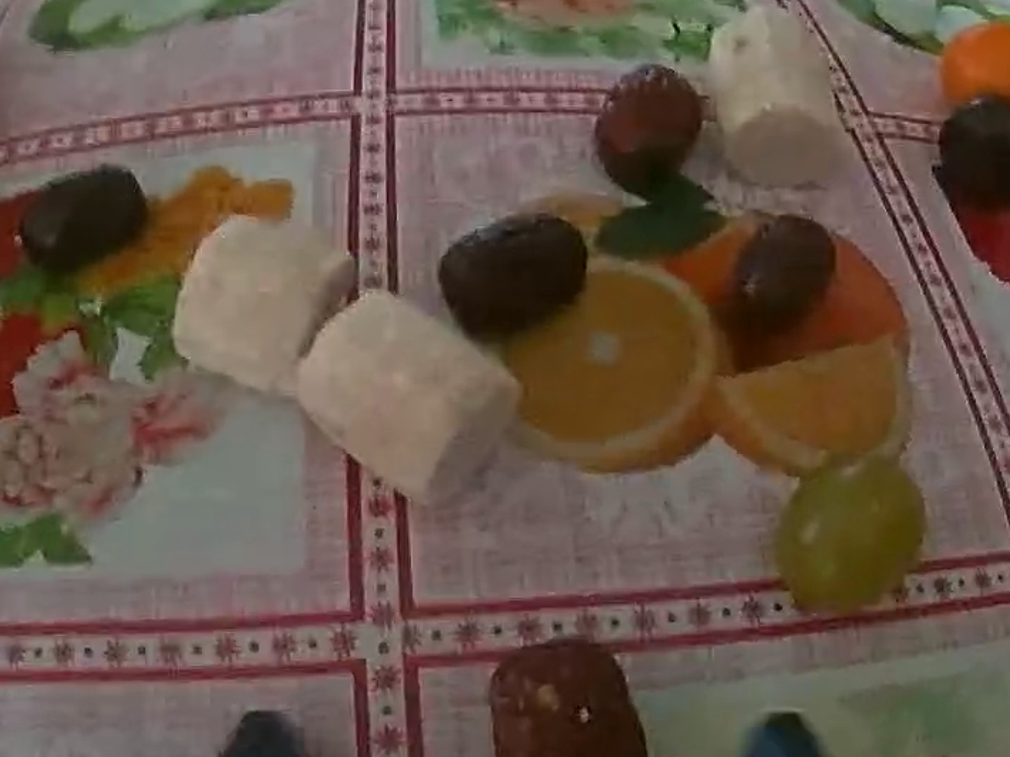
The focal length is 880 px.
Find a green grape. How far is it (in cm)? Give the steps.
Location: (852, 531)
Edges: (838, 465), (863, 606)
Size in pixels = sqrt((863 - 838)**2 + (606 - 465)**2) = 143 px
Real size ~ 2.2 cm
Depth = focal length * real size / size in pixels = 880 * 2.2 / 143 = 13.5 cm
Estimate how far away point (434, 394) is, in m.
0.123
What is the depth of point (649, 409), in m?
0.152
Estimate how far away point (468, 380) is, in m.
0.125
